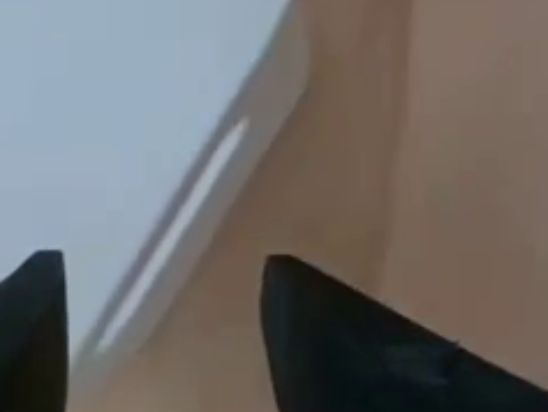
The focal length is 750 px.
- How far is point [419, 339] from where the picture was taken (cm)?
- I'd say 8.4 centimeters.
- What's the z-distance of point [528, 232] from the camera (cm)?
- 19.6 centimeters from the camera.
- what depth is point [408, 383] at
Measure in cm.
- Looks like 7.3 centimeters.
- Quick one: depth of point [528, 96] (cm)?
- Maybe 19.7 centimeters.
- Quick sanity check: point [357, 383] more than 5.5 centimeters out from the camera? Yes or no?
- yes
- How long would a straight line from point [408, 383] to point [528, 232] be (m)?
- Close to 0.132 meters.
